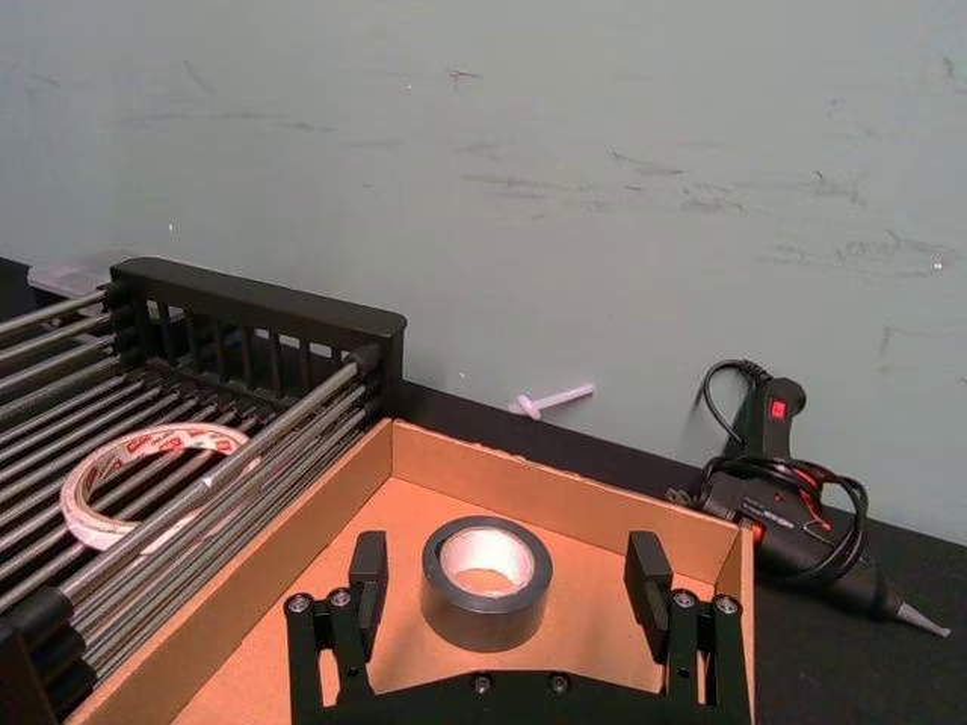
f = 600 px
**Looking at the roll at (x=488, y=570), how wide is it? Round it. Say it as you would aloud.**
Five centimetres

**Please compare the brown box and the roll at (x=488, y=570) and say which is nearer to the camera.**
The brown box

**Depth reading at the white tape? Round it. Say it as you would aloud.**
Twenty-seven centimetres

